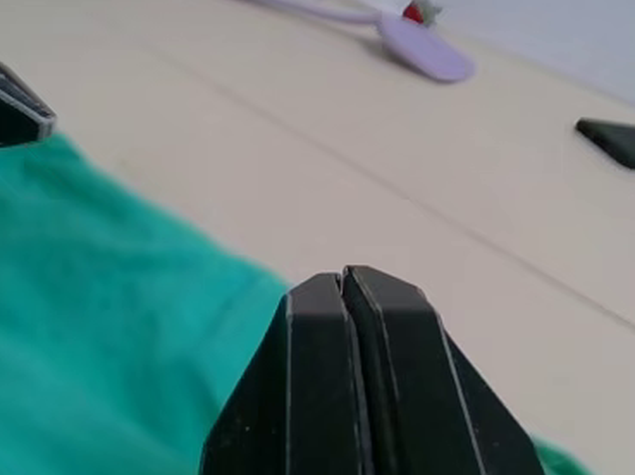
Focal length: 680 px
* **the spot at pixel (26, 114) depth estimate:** 16.9 cm
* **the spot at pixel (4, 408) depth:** 16.0 cm
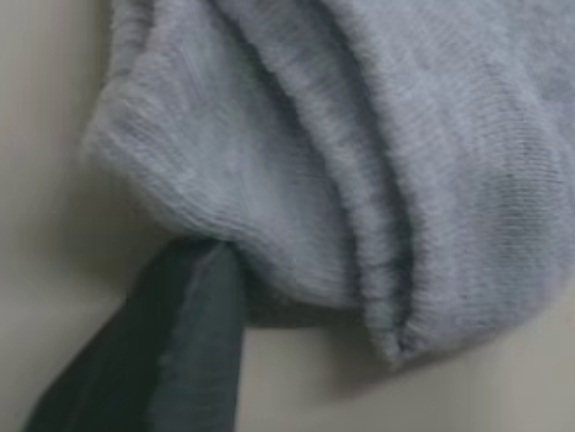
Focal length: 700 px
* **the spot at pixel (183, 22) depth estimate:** 8.8 cm
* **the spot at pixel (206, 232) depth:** 8.7 cm
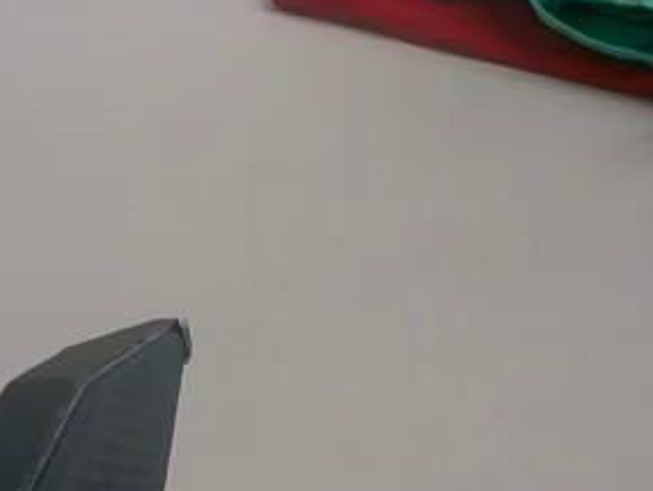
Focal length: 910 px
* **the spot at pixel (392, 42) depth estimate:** 41.6 cm
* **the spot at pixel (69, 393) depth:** 7.4 cm
